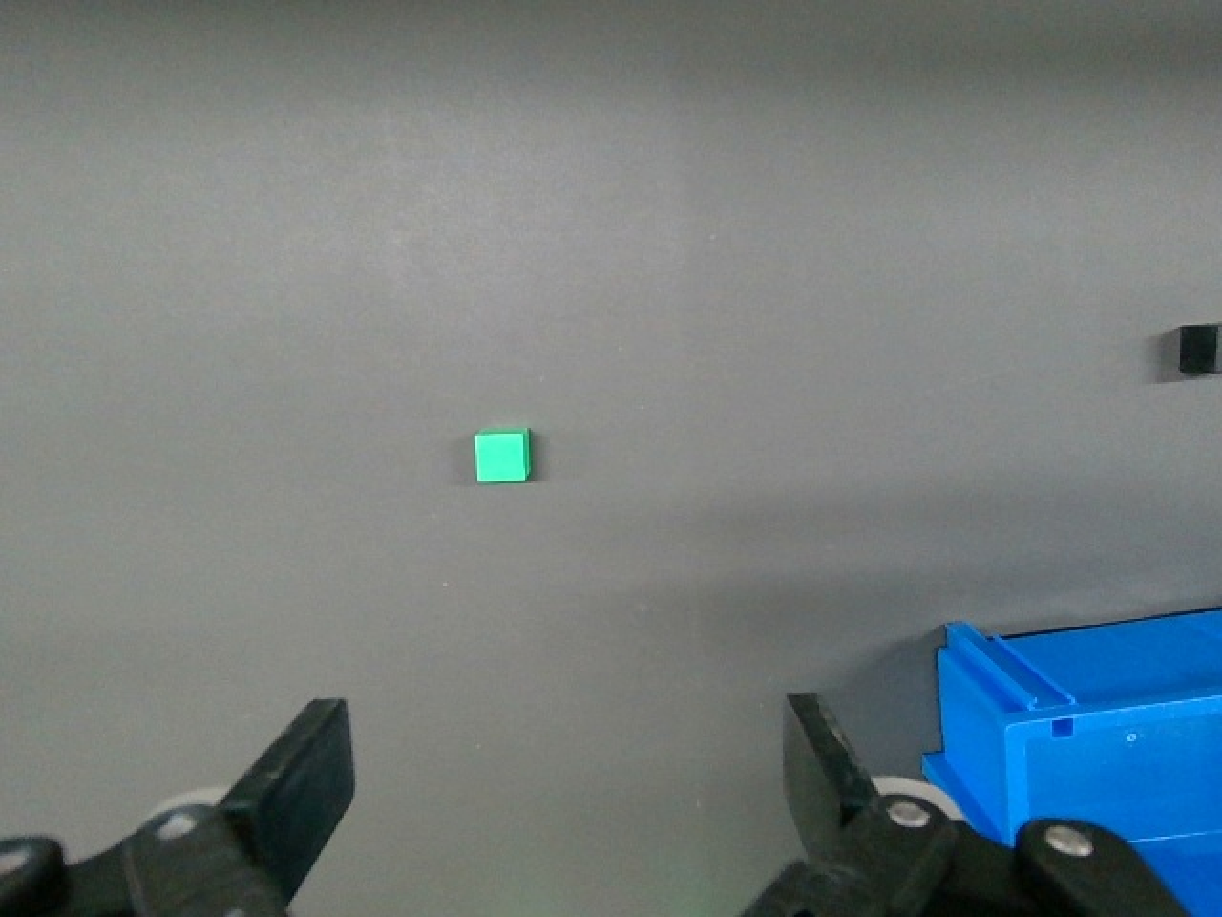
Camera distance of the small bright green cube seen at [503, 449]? 54.1 cm
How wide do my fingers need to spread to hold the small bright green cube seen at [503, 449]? 3.9 cm
